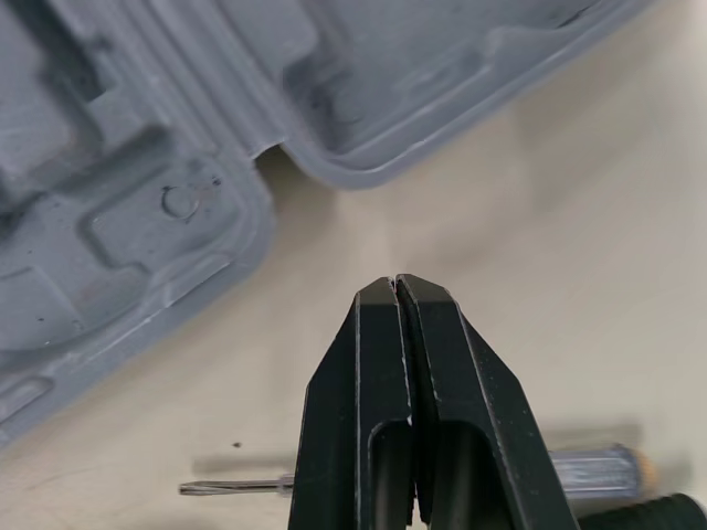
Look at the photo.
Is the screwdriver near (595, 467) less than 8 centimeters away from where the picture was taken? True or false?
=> false
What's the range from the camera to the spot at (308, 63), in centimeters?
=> 9.8 centimeters
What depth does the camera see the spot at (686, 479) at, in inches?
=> 5.1 inches
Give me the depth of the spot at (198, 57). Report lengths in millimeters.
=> 86 millimeters
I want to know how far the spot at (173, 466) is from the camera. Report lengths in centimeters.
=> 10.5 centimeters
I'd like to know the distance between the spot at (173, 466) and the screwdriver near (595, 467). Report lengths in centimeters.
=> 11.4 centimeters
